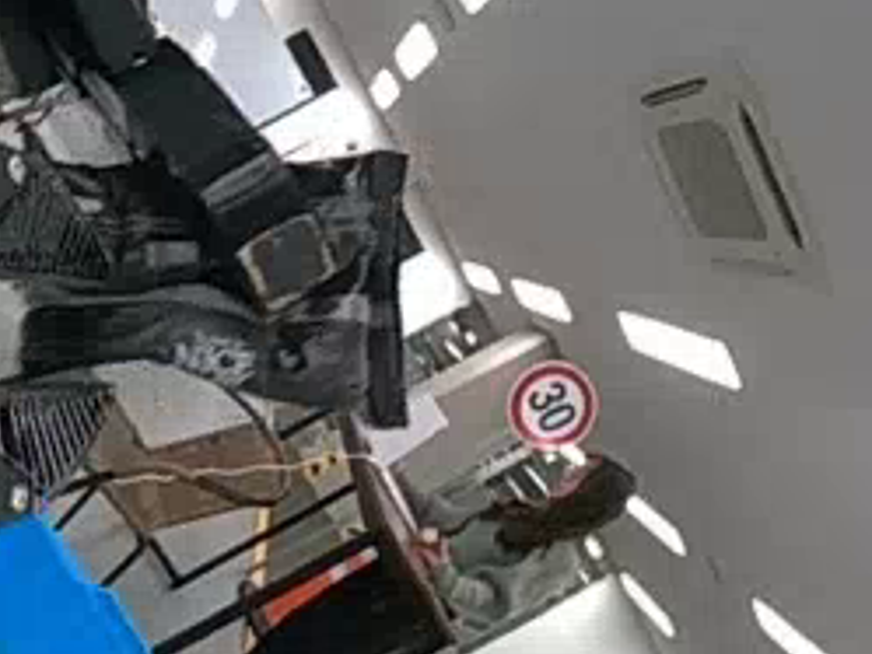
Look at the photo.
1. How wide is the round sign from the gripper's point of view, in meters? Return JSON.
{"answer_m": 0.42}
